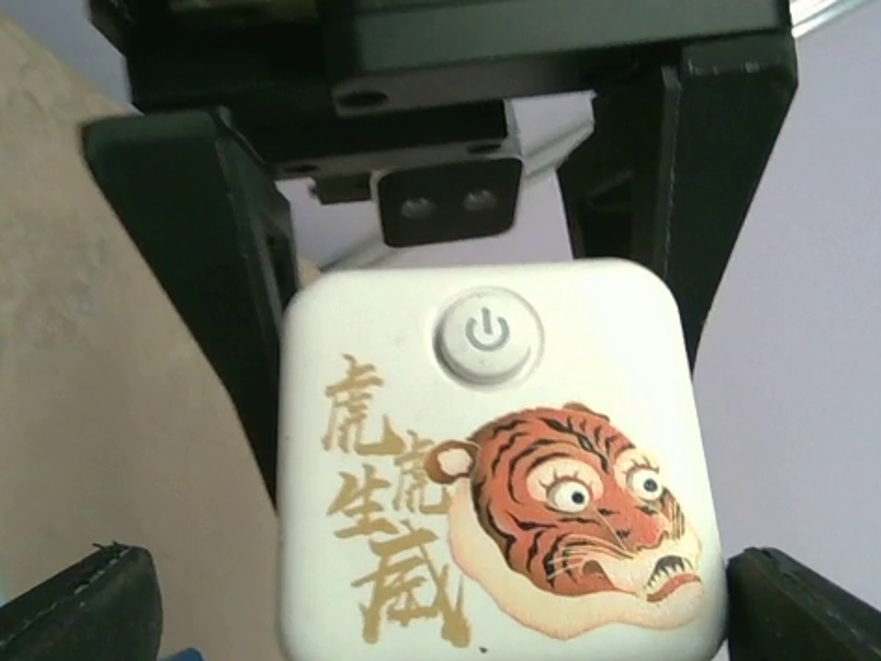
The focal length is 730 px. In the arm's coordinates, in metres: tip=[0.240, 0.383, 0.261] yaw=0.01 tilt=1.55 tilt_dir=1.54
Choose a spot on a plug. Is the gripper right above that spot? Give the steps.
Plug: pixel (488, 490)
Spot straight below the gripper: (437, 590)
Error right in the picture ≈ -0.009 m, after correcting for the viewing angle (in raw pixels, the point is right of the landing spot)
Error up in the picture ≈ 0.003 m
Picture right, in the arm's axes = (cos(yaw), sin(yaw)) = (cos(0.01), sin(0.01)) = (1.000, 0.010)
Picture up, in the arm's axes = (-sin(yaw), cos(yaw)) = (-0.010, 1.000)
Move = error right * picture right + error up * picture up = -0.009 * (1.000, 0.010) + 0.003 * (-0.010, 1.000) = (-0.009, 0.003) m
Target = tip + move = (0.240, 0.383) + (-0.009, 0.003) = (0.231, 0.386) m
Length of the move = sqrt((-0.009)^2 + 0.003^2) = 0.009 m
Lined up (within 0.02 m)? 0.009 < 0.02, so yes
